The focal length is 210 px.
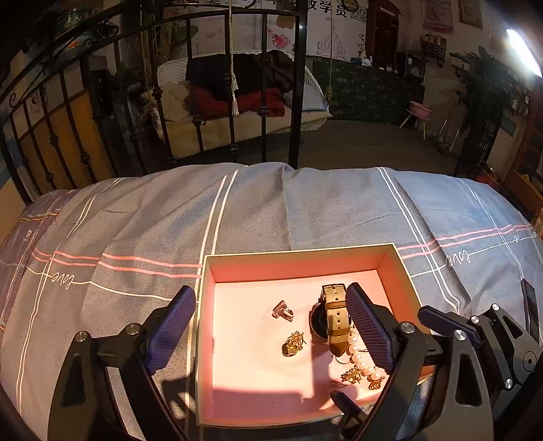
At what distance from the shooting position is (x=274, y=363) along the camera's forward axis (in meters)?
0.162

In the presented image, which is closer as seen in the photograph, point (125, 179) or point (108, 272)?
point (108, 272)

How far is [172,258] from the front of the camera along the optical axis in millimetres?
233

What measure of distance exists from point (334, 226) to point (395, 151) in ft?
6.317

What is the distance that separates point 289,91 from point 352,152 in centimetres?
72.3

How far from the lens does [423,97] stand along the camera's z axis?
1947mm

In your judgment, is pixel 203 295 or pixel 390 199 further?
pixel 390 199

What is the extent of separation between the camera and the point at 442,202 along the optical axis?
12.50 inches

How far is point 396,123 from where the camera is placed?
7.236 feet

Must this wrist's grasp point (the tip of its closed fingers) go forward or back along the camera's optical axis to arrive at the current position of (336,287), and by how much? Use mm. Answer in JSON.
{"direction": "forward", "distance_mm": 28}

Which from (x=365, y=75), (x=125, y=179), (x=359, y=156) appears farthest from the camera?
(x=365, y=75)

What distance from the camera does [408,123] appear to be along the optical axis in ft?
7.063

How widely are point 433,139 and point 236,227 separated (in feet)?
9.930

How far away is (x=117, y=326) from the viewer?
16.1 cm

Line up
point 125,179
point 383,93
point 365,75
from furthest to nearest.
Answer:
point 383,93, point 365,75, point 125,179

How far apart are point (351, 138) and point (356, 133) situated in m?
0.203

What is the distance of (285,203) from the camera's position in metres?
0.297

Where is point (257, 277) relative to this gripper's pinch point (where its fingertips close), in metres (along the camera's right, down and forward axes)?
(-0.014, 0.016, 0.086)

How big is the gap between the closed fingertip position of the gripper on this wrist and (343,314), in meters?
0.065

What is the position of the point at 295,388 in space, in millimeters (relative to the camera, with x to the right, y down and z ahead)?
(22, 142, 144)

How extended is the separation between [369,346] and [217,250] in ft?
0.672

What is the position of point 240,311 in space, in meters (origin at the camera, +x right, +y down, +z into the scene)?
(-0.030, 0.084, 0.198)

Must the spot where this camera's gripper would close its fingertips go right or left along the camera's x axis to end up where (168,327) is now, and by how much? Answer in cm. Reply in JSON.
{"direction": "left", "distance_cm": 4.5}

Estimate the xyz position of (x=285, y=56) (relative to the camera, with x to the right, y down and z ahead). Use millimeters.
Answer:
(112, -1318, 1194)

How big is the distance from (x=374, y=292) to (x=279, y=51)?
5.621ft

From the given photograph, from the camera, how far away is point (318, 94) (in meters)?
1.167

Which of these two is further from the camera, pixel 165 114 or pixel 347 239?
pixel 165 114
